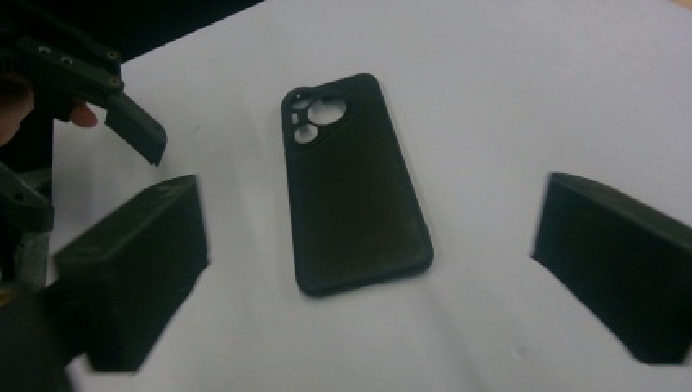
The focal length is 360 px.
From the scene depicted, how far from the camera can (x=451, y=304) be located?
18.2 cm

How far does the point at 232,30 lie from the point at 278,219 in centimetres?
24.7

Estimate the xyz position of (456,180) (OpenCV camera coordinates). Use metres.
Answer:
(0.069, -0.009, 0.221)

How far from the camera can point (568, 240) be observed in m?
0.081

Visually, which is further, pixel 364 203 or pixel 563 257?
pixel 364 203

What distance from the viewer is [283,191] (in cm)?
24.4

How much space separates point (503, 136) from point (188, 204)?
8.25 inches

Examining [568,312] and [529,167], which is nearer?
[568,312]

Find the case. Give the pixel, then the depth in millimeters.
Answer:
[354, 183], 222 millimeters

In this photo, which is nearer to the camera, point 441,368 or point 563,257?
point 563,257

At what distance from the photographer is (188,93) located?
1.075ft

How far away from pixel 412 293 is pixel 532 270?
6.3 cm

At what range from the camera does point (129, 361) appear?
61 millimetres

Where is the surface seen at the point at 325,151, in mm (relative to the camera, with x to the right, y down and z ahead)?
(-13, -30, 241)

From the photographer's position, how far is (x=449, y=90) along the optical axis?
0.262 m

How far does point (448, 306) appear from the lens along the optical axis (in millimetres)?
182

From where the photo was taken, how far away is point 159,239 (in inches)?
2.72
